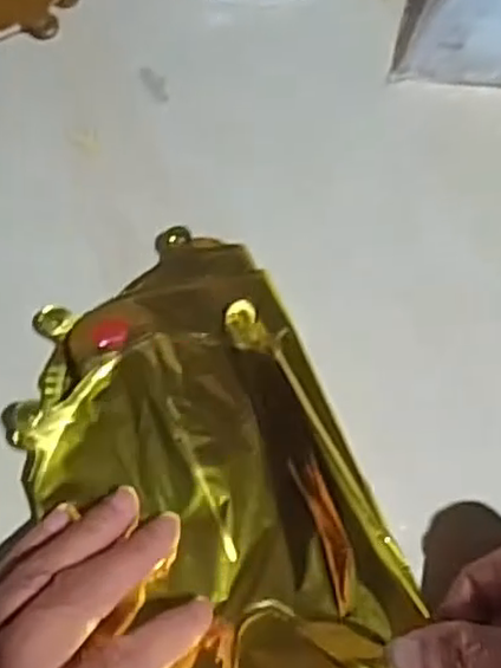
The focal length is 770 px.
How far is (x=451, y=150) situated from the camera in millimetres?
430

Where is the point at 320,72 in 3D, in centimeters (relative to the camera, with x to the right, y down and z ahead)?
(3.9, -14.7, 44.6)

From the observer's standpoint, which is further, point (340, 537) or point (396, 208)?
point (396, 208)

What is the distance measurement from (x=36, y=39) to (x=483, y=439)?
1.064ft

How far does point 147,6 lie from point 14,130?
117mm

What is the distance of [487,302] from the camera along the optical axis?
0.387 meters

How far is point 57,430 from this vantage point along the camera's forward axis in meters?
0.326

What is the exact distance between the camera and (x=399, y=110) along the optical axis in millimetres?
438

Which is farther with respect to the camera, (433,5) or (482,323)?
(433,5)

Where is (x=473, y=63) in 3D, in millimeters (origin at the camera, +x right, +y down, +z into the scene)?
(121, -147, 434)

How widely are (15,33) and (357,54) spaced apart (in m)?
0.195

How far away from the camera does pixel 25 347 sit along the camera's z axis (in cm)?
35.9

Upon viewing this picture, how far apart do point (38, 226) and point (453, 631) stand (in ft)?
0.872

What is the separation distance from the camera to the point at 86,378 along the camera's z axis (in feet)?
1.104

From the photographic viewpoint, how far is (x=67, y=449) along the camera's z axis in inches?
12.78

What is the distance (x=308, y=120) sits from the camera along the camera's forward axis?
434 millimetres

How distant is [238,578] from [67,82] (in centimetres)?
28.3

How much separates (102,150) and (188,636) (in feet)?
0.831

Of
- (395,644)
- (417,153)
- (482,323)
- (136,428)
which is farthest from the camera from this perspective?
(417,153)

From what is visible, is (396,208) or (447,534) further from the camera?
(396,208)

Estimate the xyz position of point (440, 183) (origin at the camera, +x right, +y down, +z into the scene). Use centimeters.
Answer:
(10.0, -7.9, 41.9)

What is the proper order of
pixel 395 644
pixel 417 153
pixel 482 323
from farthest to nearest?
pixel 417 153
pixel 482 323
pixel 395 644

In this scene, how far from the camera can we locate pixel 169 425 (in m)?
0.334
